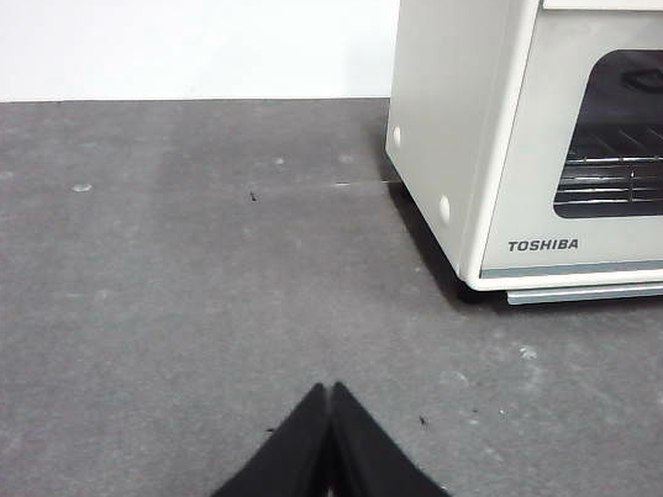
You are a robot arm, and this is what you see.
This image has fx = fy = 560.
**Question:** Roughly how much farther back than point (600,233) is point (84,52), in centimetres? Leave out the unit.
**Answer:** 33.1

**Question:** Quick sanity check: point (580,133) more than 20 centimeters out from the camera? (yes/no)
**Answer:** Yes

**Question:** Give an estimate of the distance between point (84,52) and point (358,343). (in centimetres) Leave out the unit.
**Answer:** 51.9

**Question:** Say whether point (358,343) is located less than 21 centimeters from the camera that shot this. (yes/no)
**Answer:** No

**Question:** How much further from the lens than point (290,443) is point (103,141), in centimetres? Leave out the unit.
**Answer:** 47.6

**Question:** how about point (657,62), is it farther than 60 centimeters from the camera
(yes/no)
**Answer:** No

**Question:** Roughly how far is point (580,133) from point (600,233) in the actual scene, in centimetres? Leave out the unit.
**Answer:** 6.5

